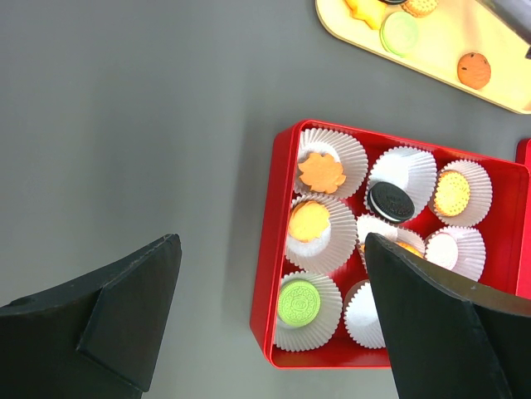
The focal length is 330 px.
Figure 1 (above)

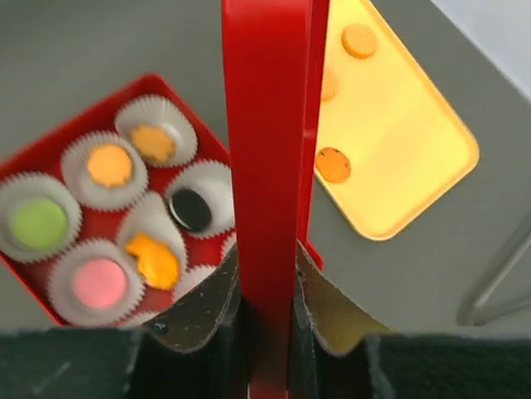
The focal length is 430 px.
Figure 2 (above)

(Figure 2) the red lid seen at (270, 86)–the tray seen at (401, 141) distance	0.498 m.
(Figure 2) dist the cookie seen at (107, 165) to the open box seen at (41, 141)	0.061 m.
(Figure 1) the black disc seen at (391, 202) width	0.048 m.
